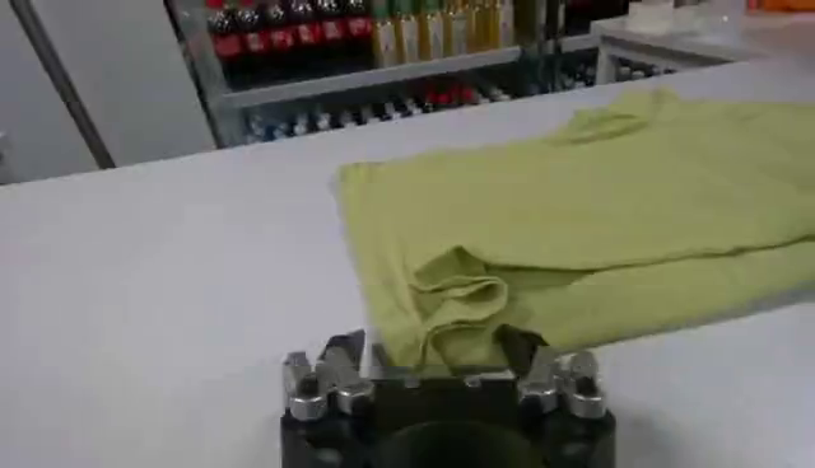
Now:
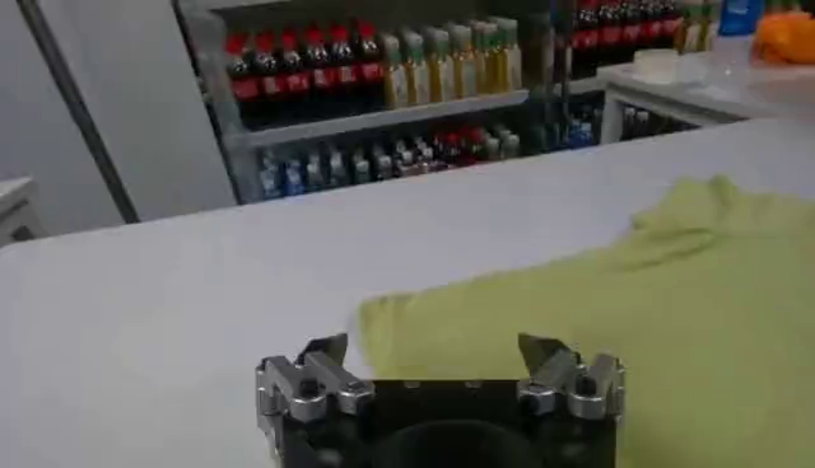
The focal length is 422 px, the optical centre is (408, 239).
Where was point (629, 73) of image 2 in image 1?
[624, 25]
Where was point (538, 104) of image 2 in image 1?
[530, 63]
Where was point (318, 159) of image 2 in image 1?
[306, 121]
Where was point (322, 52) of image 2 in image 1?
[306, 7]
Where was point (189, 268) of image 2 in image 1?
[162, 208]
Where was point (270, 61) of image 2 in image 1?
[252, 17]
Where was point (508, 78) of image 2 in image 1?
[500, 34]
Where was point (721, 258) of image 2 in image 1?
[703, 183]
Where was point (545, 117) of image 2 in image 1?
[538, 76]
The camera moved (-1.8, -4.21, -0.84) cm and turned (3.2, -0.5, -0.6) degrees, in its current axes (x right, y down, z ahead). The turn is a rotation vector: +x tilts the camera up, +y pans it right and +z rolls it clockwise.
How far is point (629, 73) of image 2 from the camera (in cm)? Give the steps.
Same point in image 1: (624, 25)
Lens distortion: small
With the camera's turn undone = (624, 25) rotated by (-3.2, 0.5, 0.6) degrees = (625, 55)
Parallax in y = 55 - 73 = -18 px
Pixels from centre = 55 - 239 = -184 px
Depth = (focal length * move down - pixels from centre * move ahead) / parallax = (422 * (-4.21) - (-184) * (-0.84)) / (-18) = (-1776.62 - 154.56) / (-18) = -1931.18 / (-18) = 107.3 cm
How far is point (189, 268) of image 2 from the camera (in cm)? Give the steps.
Same point in image 1: (162, 208)
Lens distortion: small
With the camera's turn undone = (162, 208) rotated by (-3.2, 0.5, 0.6) degrees = (168, 229)
Parallax in y = 229 - 268 = -39 px
Pixels from centre = 229 - 239 = -10 px
Depth = (focal length * move down - pixels from centre * move ahead) / parallax = (422 * (-4.21) - (-10) * (-0.84)) / (-39) = (-1776.62 - 8.4) / (-39) = -1785.02 / (-39) = 45.8 cm
